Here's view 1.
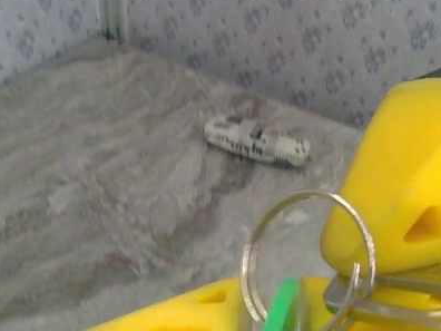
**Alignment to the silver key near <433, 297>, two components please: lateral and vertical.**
Right 0.022 m, then up 0.024 m

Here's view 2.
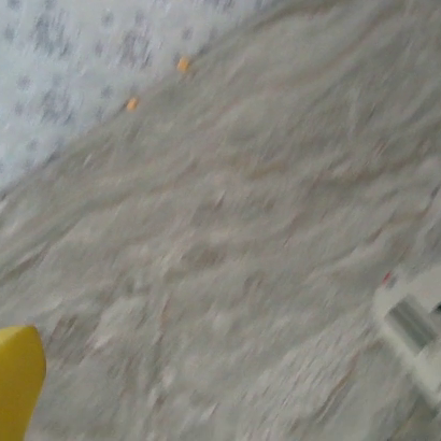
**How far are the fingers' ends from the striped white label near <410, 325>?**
Approx. 0.135 m

